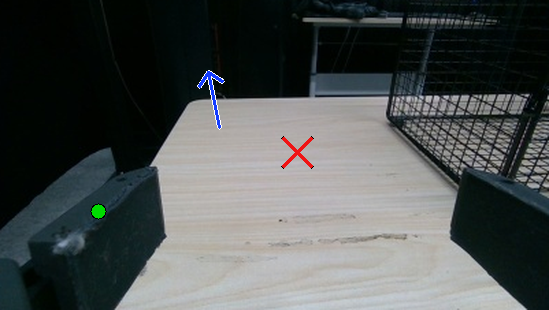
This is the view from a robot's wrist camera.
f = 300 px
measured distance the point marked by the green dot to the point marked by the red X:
0.3 meters
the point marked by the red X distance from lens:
0.3 meters
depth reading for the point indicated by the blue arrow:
1.5 meters
